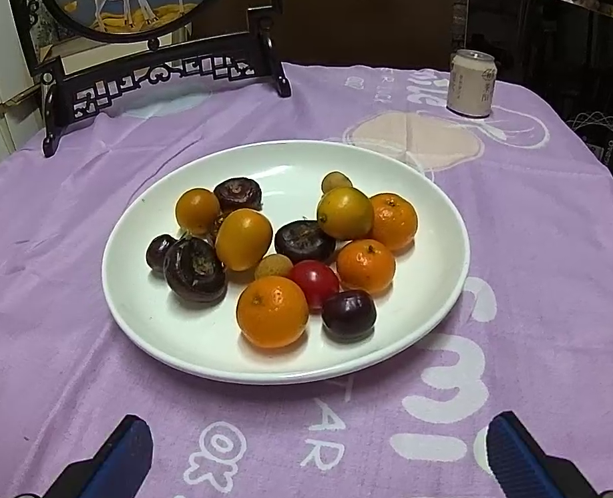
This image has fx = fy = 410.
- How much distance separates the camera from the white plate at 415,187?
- About 13.1 inches
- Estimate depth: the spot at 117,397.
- About 8.7 inches
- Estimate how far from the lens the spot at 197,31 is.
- About 47.1 inches
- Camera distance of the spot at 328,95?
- About 23.4 inches
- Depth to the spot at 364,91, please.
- About 23.9 inches
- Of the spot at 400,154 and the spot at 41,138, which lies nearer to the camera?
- The spot at 400,154
